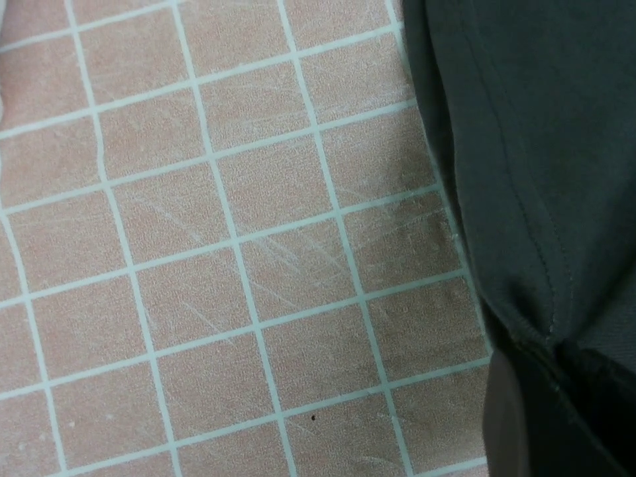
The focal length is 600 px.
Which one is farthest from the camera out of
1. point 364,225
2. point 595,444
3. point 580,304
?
point 364,225

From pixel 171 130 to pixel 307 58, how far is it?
2.76 inches

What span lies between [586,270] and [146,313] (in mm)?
187

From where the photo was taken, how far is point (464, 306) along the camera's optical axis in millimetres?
262

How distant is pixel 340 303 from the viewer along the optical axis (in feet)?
0.87

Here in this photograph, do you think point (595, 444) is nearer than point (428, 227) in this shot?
Yes

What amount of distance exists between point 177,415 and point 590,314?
17.8 cm

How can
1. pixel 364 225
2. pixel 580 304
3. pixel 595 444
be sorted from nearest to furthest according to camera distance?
pixel 595 444
pixel 580 304
pixel 364 225

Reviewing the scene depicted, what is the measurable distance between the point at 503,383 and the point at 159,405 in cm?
19.2

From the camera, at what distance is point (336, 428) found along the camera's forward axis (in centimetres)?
25.9

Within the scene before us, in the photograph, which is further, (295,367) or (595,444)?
(295,367)

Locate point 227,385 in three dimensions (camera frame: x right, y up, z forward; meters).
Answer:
(-0.040, -0.065, 0.263)

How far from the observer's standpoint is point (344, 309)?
0.26 m

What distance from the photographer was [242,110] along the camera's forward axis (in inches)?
10.80

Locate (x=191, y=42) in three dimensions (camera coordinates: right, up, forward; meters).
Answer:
(-0.058, 0.091, 0.278)

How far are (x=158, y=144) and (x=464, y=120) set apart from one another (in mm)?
136

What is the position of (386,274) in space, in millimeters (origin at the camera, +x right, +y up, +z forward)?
(30, -16, 265)

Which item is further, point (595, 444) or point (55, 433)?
point (55, 433)

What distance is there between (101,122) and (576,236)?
212 millimetres

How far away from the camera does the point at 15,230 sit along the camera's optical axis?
0.27 m

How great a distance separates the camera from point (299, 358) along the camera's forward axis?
26.3 centimetres

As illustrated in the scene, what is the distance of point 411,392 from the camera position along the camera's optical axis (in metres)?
0.26

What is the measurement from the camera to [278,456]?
0.26 m
